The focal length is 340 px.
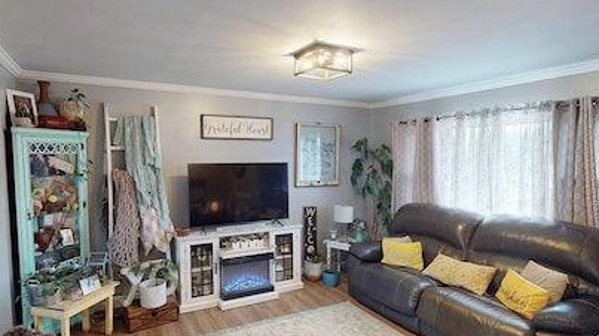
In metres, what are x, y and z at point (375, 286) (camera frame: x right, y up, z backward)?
(0.74, -1.18, -3.42)

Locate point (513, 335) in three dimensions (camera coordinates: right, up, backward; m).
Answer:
(1.43, -1.14, -2.37)

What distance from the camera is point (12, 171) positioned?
2.72 meters

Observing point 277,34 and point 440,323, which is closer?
point 277,34

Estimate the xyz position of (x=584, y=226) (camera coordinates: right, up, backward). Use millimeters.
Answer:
(2271, -478, -2874)

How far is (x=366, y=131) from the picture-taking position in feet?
17.0

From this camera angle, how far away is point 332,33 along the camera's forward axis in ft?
7.33

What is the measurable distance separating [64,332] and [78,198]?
1158 millimetres

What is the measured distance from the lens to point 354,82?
3.69 meters

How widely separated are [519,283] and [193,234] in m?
2.96

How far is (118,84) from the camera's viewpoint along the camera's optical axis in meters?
3.35

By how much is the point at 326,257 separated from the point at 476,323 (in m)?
2.25

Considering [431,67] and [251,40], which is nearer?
[251,40]

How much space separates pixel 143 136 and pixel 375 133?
3.18 metres

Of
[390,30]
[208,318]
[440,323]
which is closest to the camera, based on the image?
[390,30]

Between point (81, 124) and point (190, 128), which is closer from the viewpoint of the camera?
point (81, 124)

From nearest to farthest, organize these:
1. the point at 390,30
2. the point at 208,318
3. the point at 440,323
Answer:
1. the point at 390,30
2. the point at 440,323
3. the point at 208,318

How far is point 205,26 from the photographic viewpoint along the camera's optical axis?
2.06 meters

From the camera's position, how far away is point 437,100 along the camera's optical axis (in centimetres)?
422

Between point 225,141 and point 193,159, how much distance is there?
1.40 feet

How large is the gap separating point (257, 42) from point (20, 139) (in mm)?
2056

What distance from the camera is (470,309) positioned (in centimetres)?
265

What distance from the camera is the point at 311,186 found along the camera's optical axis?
465 centimetres
